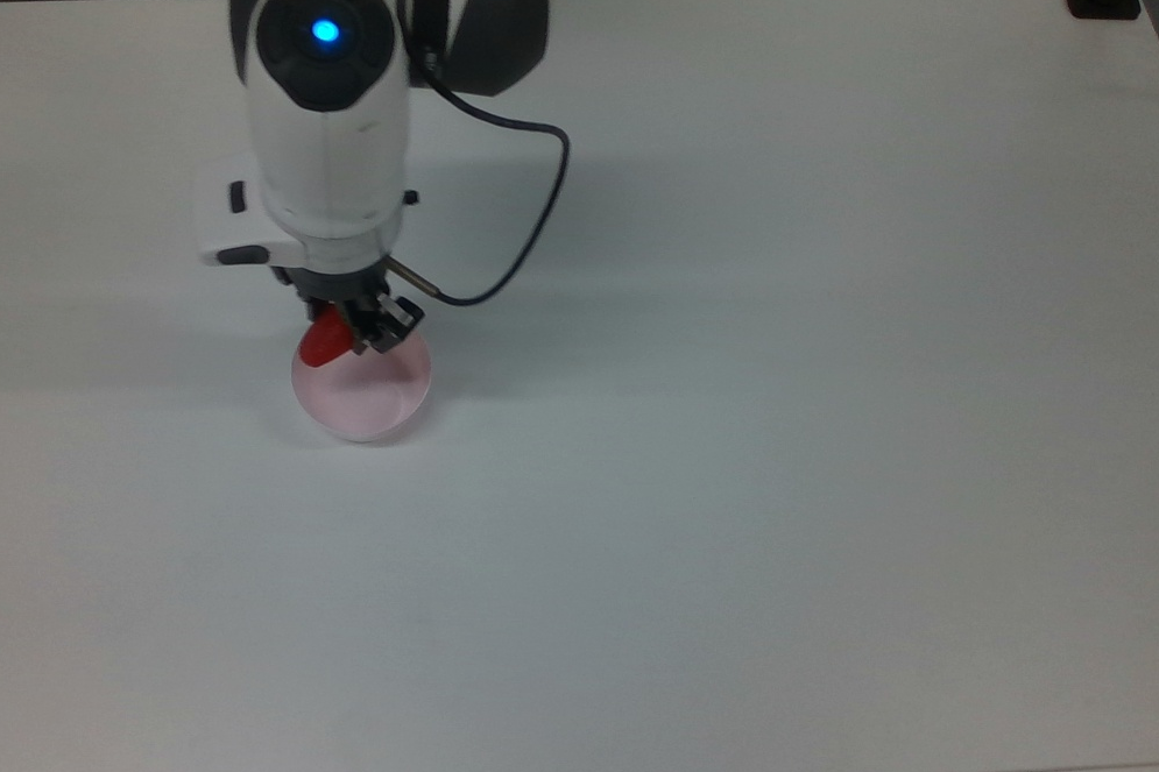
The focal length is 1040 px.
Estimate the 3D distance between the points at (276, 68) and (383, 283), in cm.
23.8
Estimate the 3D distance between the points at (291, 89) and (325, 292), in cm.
20.8
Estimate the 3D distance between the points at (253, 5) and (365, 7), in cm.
8.4
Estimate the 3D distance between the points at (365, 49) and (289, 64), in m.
0.037
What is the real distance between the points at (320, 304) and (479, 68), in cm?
28.9
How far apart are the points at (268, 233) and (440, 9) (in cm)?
16.3
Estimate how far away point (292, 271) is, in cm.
68.7
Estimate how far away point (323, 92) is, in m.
0.497
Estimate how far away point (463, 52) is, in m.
0.581
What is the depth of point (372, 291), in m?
0.706
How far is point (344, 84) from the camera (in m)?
0.498
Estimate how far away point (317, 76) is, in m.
0.496
